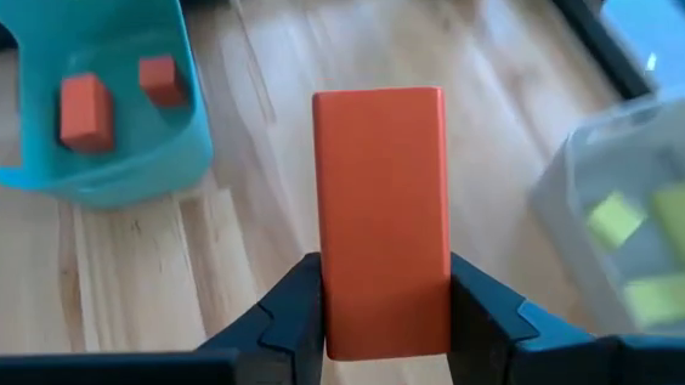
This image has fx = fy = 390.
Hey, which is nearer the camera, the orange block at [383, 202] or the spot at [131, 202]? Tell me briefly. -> Closer: the orange block at [383, 202]
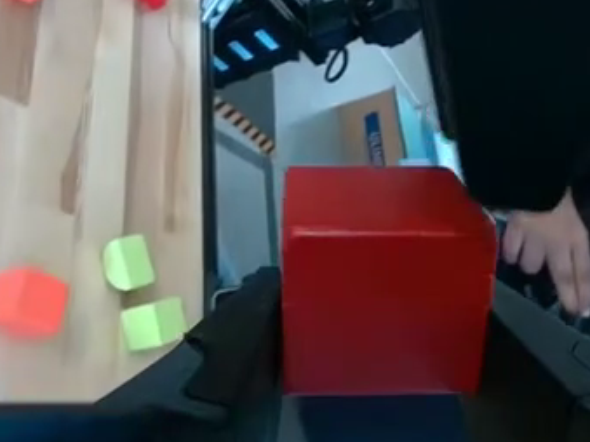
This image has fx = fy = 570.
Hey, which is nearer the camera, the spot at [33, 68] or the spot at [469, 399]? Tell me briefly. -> Closer: the spot at [469, 399]
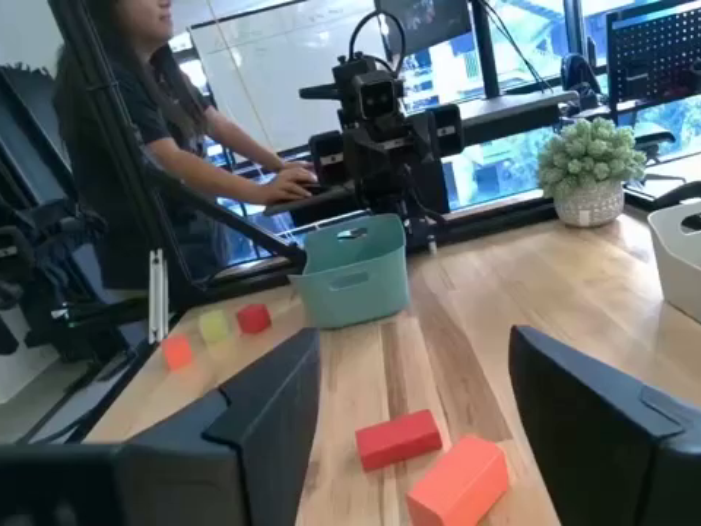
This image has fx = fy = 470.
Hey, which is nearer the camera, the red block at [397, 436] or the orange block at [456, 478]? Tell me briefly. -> Closer: the orange block
